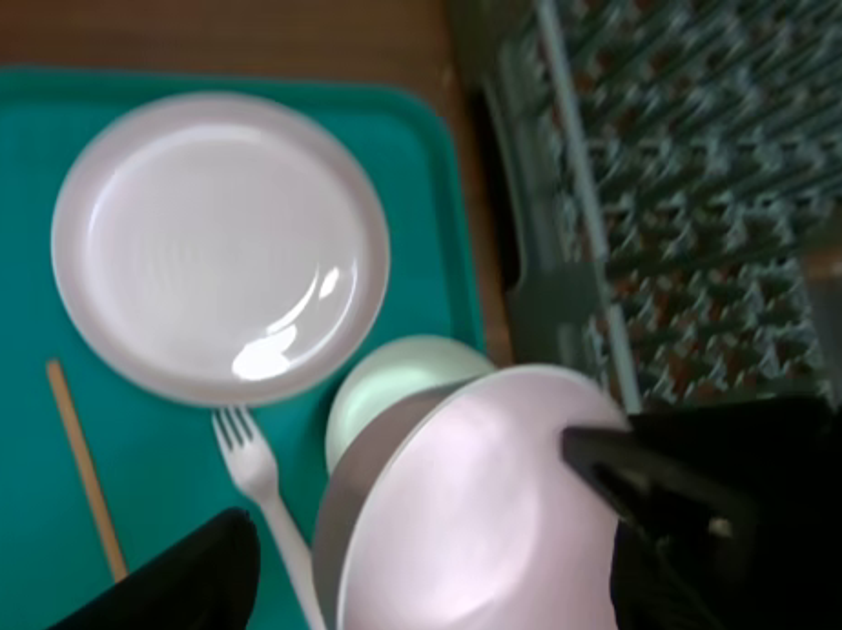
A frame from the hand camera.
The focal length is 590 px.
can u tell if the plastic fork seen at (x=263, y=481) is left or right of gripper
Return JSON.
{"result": "left"}
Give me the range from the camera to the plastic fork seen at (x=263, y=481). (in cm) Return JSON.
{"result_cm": 34.3}
